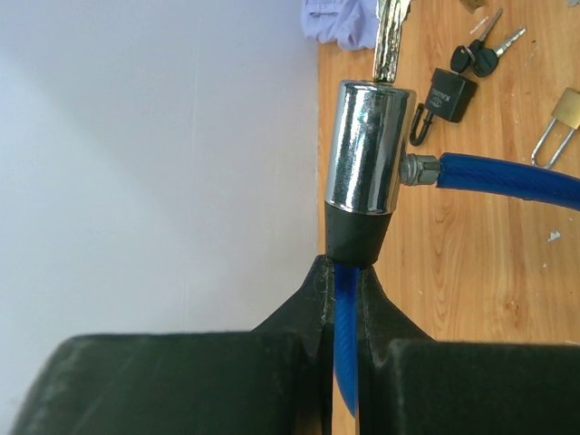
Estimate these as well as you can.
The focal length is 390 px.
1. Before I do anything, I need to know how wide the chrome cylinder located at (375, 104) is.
Around 2.3cm.
